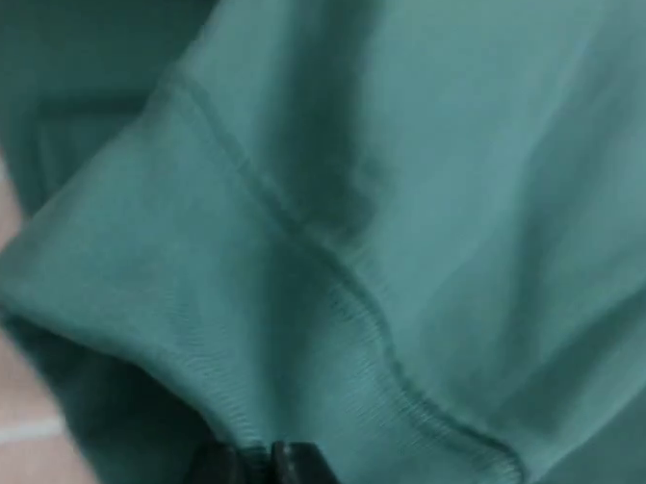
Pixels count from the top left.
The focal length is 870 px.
Where along the depth axis is the spot at pixel (612, 20), counting from the camera?
A) 0.220 meters
B) 0.101 meters
C) 0.046 meters
=> A
From this vantage point, how far off is the spot at pixel (302, 175)?
A) 0.207 meters
B) 0.683 meters
C) 0.376 meters
D) 1.241 meters
=> A
need distance the spot at pixel (473, 294) to the spot at pixel (302, 175)
A) 0.174 meters
B) 0.100 meters
C) 0.058 meters
=> C
Find the depth of the spot at pixel (31, 40).
A) 0.119 meters
B) 0.226 meters
C) 0.063 meters
D) 0.428 meters
=> B
